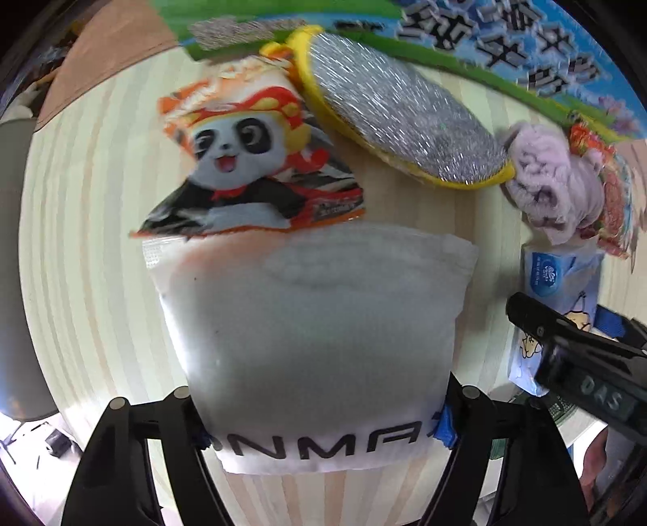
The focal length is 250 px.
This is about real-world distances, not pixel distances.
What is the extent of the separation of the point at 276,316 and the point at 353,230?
33 mm

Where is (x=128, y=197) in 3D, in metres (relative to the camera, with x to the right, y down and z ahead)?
(-0.105, -0.041, 0.096)

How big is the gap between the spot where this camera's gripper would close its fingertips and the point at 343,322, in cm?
6.8

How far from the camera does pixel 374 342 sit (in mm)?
67

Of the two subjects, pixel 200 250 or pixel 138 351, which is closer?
pixel 200 250

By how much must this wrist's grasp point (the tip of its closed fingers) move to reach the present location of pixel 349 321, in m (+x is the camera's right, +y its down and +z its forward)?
(0.007, -0.022, -0.064)

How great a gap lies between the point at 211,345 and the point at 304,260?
3.6 cm

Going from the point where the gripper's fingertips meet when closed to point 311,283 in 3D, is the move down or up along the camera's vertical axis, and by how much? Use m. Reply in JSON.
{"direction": "up", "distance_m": 0.033}

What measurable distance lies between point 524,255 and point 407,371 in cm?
10.6

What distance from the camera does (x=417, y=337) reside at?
6.9 cm

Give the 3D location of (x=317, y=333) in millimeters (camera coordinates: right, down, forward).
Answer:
(-2, 15, 65)

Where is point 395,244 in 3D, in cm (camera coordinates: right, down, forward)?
(2.2, -1.0, 7.5)

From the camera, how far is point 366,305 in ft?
0.223

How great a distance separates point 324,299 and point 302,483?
152 mm

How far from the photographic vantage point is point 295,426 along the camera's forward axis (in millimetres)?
64

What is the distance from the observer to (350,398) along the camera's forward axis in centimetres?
6.5

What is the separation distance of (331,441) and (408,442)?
2.8 cm

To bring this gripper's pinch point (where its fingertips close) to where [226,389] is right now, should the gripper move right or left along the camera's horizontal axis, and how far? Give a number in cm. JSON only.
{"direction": "left", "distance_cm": 2.9}

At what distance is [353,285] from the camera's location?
6.9 centimetres

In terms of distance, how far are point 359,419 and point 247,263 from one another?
2.22 inches

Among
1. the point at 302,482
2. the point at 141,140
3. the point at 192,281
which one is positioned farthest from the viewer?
the point at 302,482

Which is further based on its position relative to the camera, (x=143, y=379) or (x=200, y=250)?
(x=143, y=379)

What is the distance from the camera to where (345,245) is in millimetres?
71

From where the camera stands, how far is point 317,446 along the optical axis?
6.5cm

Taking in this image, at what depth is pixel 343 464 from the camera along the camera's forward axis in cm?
6.8

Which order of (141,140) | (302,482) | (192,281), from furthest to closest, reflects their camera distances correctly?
(302,482) > (141,140) > (192,281)

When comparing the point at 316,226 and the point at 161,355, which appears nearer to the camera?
the point at 316,226
